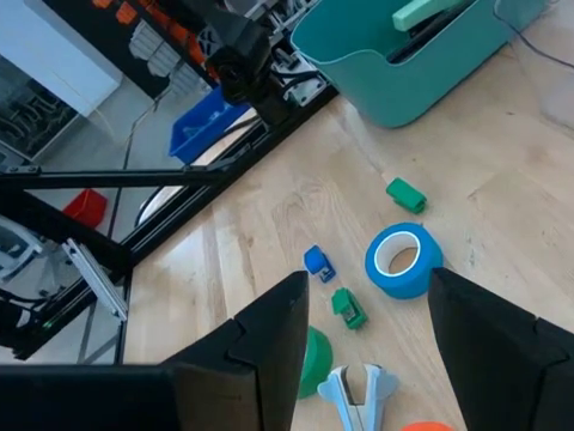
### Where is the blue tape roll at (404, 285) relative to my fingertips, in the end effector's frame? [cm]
The gripper should go 5 cm right, 10 cm down and 18 cm forward.

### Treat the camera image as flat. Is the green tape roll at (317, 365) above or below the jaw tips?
In the camera image, the green tape roll at (317, 365) is below the jaw tips.

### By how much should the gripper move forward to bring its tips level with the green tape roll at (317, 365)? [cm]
16 cm forward.

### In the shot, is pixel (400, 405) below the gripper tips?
Yes.

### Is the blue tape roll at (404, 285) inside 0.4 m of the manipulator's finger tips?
yes

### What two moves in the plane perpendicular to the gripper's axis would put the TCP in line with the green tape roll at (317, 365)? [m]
Shift 0.02 m left and 0.17 m down.

